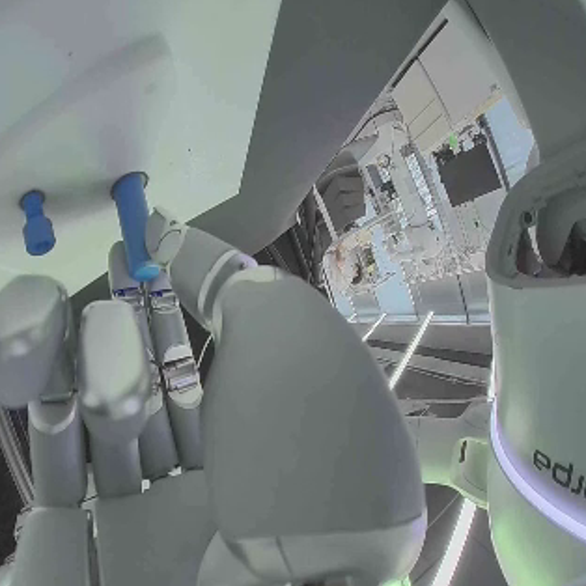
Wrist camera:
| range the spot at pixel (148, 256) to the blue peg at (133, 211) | 2 cm |
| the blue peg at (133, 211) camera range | 10 cm |
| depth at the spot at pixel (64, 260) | 12 cm |
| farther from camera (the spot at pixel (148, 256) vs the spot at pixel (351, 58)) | The spot at pixel (351, 58) |
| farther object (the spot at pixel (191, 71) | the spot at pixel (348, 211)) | The spot at pixel (348, 211) |
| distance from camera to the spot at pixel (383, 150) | 242 cm |
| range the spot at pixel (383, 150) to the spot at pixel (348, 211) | 86 cm |
